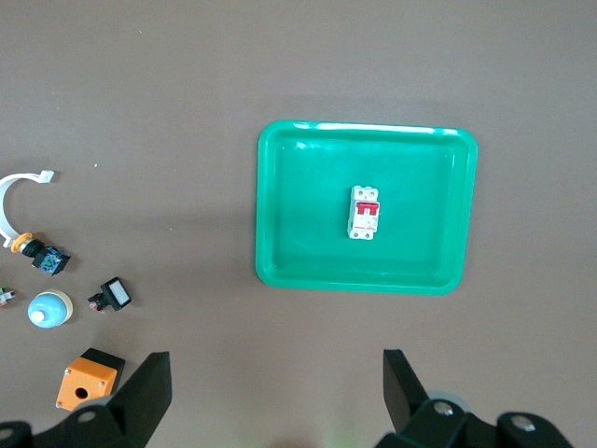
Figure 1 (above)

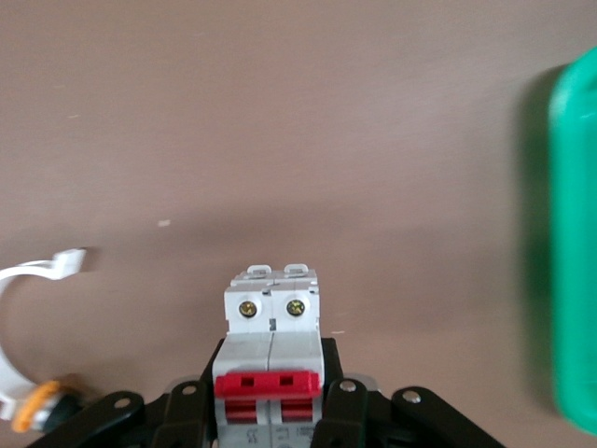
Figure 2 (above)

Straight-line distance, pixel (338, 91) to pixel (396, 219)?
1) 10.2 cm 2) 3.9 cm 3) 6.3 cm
1) 10.2 cm
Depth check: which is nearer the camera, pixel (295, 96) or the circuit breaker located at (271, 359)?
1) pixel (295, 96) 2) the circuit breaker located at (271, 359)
2) the circuit breaker located at (271, 359)
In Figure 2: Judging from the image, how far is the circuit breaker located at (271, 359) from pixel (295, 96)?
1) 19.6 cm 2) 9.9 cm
1) 19.6 cm
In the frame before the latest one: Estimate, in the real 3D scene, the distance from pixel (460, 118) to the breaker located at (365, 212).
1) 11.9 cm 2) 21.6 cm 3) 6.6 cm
2) 21.6 cm
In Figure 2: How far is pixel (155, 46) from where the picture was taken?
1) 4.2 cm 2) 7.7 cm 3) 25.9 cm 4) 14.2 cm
3) 25.9 cm
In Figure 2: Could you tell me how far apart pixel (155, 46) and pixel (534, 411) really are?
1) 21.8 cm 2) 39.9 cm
2) 39.9 cm
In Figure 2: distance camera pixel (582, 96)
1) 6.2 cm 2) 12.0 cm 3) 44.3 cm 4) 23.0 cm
4) 23.0 cm
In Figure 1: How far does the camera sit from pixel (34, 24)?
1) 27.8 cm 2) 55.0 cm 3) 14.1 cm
2) 55.0 cm
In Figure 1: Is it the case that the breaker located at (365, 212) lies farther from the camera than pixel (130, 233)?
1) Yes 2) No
2) No
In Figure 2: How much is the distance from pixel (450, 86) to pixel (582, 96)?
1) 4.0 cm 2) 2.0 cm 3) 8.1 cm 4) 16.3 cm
3) 8.1 cm
